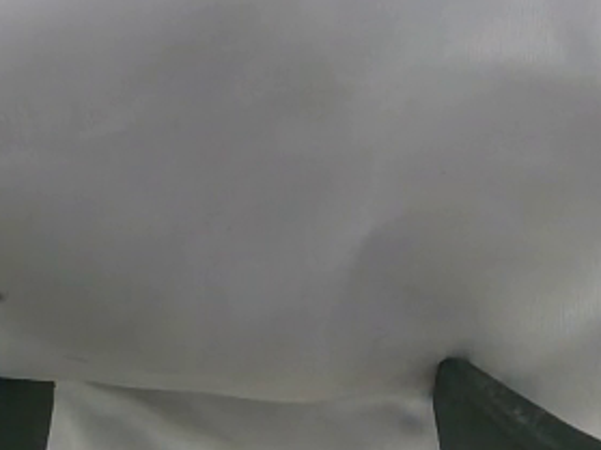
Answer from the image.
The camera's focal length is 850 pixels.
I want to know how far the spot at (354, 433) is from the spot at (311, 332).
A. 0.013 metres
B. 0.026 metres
B. 0.026 metres
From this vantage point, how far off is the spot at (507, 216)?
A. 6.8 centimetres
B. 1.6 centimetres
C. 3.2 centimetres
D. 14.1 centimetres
D. 14.1 centimetres
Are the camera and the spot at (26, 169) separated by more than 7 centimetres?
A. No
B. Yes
B. Yes
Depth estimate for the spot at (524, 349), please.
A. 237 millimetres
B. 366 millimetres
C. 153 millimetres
C. 153 millimetres
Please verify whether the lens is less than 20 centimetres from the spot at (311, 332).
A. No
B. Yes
B. Yes
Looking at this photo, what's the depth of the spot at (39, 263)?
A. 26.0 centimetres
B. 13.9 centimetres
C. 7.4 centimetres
B. 13.9 centimetres
